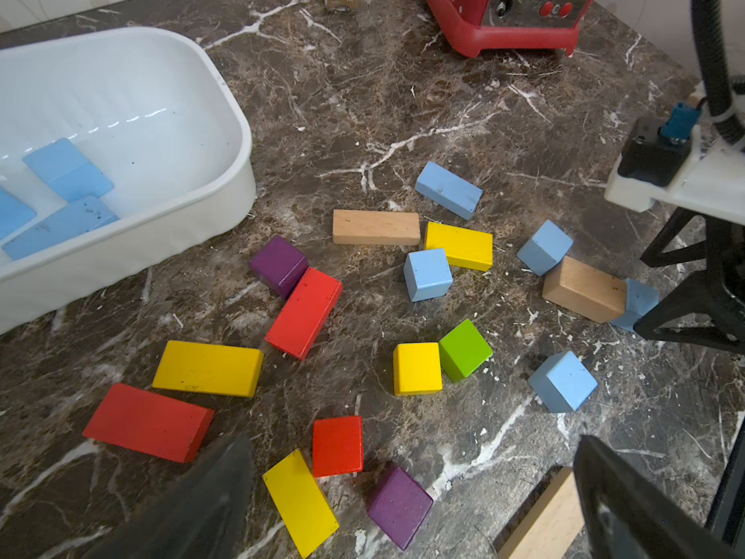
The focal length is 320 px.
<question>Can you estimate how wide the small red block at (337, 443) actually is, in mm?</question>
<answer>Around 30 mm.</answer>
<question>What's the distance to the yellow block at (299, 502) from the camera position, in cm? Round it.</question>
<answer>Around 19 cm.</answer>
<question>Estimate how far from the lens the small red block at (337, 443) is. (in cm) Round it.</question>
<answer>Around 20 cm.</answer>
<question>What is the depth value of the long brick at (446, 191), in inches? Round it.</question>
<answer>Around 12 in.</answer>
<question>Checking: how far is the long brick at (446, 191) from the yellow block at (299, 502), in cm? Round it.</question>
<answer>Around 25 cm.</answer>
